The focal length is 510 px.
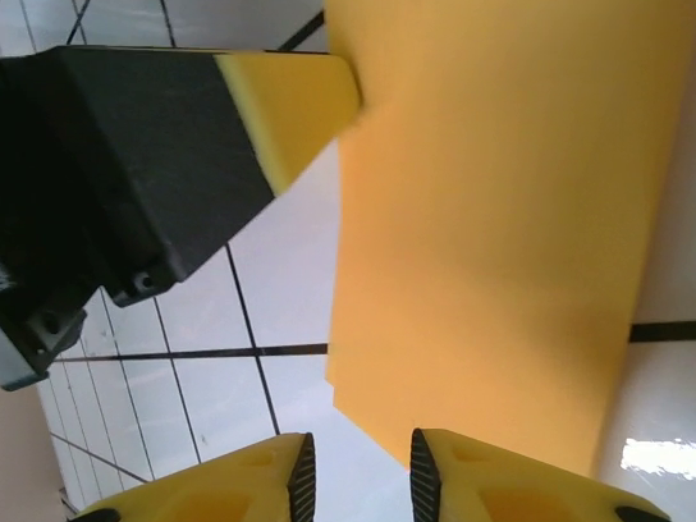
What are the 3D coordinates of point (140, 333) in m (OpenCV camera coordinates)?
(-0.134, 0.047, 0.326)

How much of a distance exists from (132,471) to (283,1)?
1.284ft

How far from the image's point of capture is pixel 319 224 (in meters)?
0.171

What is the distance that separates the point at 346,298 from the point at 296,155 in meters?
0.058

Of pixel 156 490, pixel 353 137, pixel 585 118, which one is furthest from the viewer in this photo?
pixel 353 137

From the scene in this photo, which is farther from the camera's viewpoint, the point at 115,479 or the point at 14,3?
the point at 115,479

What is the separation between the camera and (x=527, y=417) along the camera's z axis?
0.126 meters

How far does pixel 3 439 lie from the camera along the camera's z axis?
0.675 m

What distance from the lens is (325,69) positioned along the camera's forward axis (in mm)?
134

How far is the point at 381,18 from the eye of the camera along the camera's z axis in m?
0.133

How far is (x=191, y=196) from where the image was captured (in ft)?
0.408

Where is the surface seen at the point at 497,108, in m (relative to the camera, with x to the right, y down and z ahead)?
(0.034, -0.035, 0.116)

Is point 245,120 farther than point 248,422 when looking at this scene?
No

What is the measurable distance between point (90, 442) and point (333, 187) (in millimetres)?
478

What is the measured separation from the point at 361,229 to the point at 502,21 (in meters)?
0.070

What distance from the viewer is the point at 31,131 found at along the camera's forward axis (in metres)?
0.119

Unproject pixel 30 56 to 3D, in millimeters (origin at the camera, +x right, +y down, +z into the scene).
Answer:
(-71, -46, 114)

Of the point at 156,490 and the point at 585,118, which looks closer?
the point at 156,490

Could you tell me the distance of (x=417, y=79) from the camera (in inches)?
5.10

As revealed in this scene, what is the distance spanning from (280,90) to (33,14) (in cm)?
33.2

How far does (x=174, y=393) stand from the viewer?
302 millimetres

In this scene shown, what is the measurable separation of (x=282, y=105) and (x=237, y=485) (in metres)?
0.088

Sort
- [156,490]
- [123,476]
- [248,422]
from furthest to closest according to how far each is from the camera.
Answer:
[123,476] → [248,422] → [156,490]
